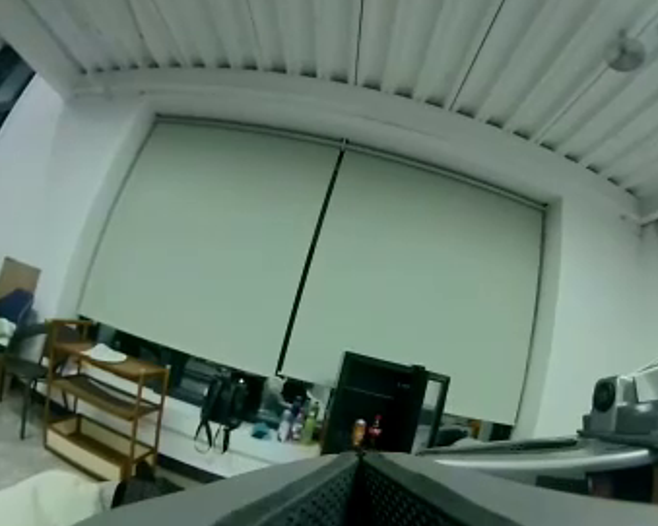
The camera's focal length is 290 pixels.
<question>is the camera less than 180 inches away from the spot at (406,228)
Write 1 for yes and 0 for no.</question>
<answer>1</answer>
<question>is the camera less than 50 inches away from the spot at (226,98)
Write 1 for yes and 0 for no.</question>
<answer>0</answer>
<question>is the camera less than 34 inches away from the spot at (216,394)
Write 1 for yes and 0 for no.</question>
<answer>0</answer>
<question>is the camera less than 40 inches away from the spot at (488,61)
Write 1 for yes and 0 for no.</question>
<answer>0</answer>
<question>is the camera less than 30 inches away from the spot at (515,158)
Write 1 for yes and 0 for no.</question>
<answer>0</answer>
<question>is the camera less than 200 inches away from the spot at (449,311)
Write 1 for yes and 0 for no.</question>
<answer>1</answer>
